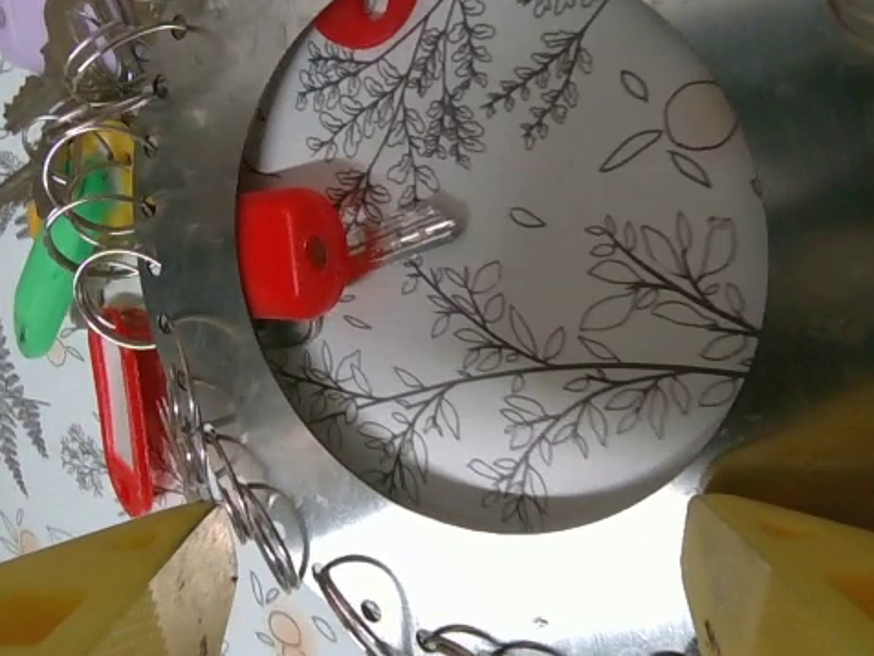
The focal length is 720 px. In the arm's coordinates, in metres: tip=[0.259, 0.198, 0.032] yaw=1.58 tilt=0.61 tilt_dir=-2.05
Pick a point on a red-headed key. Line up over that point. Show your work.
Red-headed key: pixel (299, 251)
Spot straight below the gripper: (531, 467)
Error right in the image ≈ -0.036 m
Error up in the image ≈ 0.033 m
Image right, in the arm's axes = (cos(yaw), sin(yaw)) = (cos(1.58), sin(1.58)) = (-0.009, 1.000)
Image up, in the arm's axes = (-sin(yaw), cos(yaw)) = (-1.000, -0.009)
Move = error right × image right + error up × image up = -0.036 × (-0.009, 1.000) + 0.033 × (-1.000, -0.009) = (-0.033, -0.036) m
Target = tip + move = (0.259, 0.198) + (-0.033, -0.036) = (0.226, 0.162) m
Length of the move = √((-0.033)² + (-0.036)²) = 0.049 m
Already lined up (within 0.02 m)? 0.049 ≥ 0.02, so no
